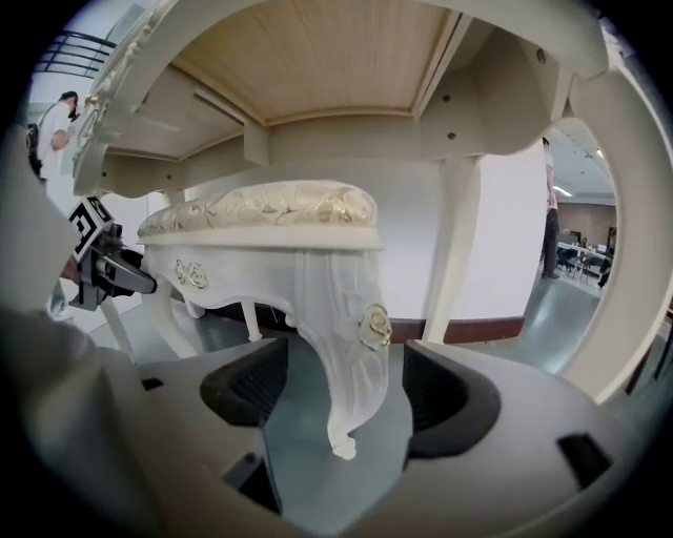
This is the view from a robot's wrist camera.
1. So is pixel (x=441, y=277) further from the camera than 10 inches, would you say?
Yes
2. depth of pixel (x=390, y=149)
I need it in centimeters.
31.1 centimeters
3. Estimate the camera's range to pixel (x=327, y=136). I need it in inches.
12.4 inches
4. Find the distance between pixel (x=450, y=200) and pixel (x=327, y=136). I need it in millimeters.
330 millimeters
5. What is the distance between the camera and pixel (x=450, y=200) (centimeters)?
31.7 centimeters
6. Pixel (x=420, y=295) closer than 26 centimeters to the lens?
No
